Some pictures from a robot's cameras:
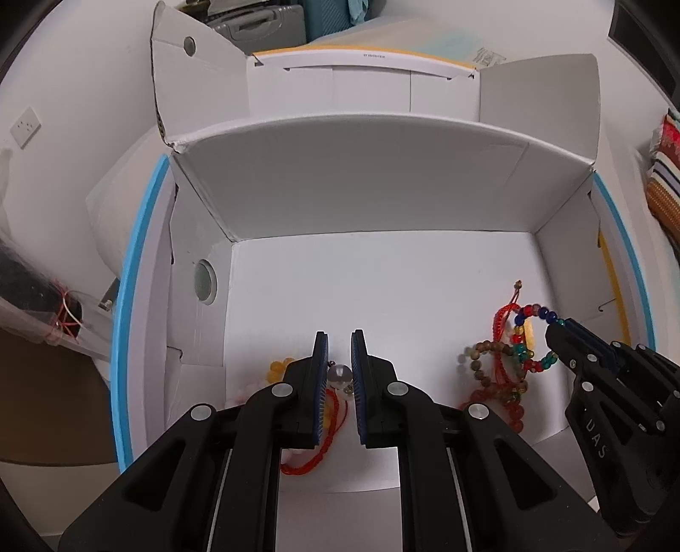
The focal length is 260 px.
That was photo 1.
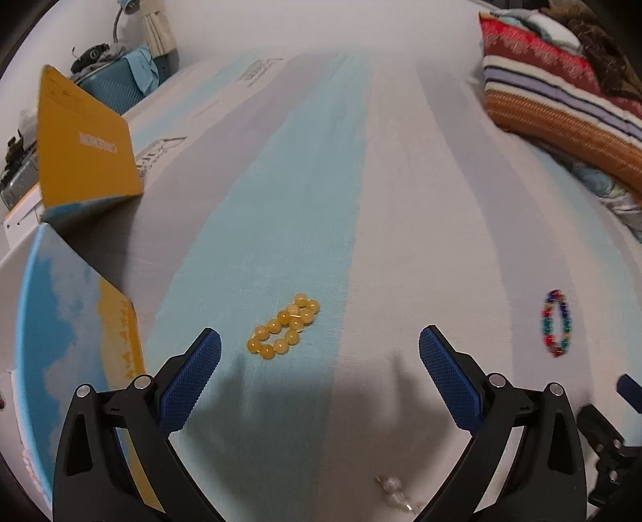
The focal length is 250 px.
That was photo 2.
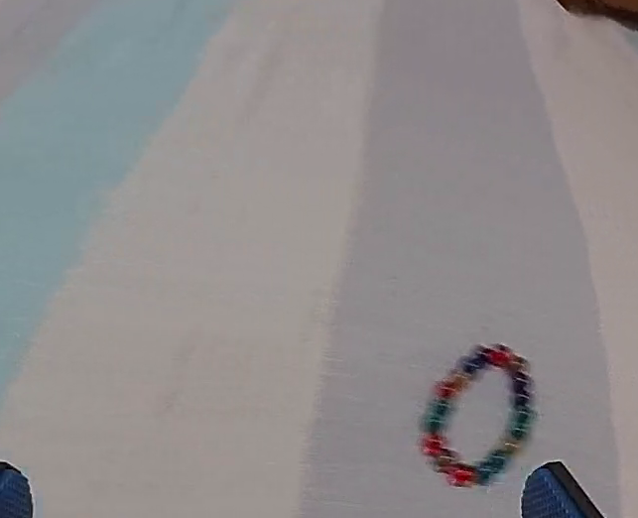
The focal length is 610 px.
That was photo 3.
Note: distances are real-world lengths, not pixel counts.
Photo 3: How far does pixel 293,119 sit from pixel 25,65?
The distance is about 26.5 centimetres.
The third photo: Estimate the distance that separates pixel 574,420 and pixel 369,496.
Roughly 11.1 centimetres in a straight line.
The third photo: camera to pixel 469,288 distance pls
It's roughly 32.9 centimetres from the lens.
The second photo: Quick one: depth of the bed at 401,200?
The depth is 25.3 centimetres.
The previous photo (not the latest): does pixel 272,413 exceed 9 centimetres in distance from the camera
Yes
